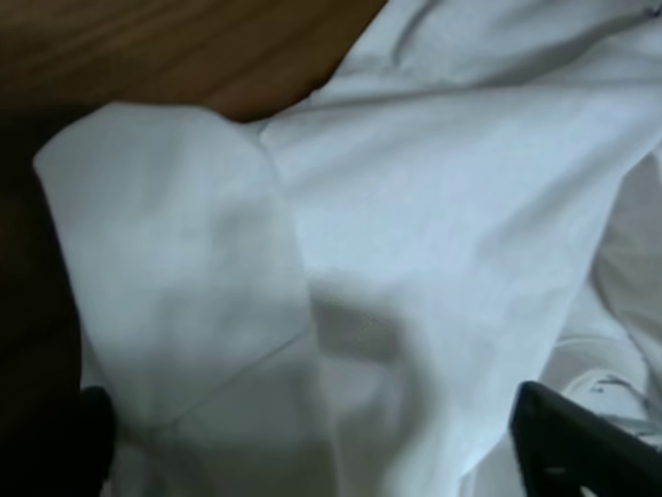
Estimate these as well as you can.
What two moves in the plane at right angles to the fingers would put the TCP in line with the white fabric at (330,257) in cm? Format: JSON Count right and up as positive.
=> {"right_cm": 0.8, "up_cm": 1.6}
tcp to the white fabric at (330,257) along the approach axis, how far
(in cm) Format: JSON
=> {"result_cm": 4.0}
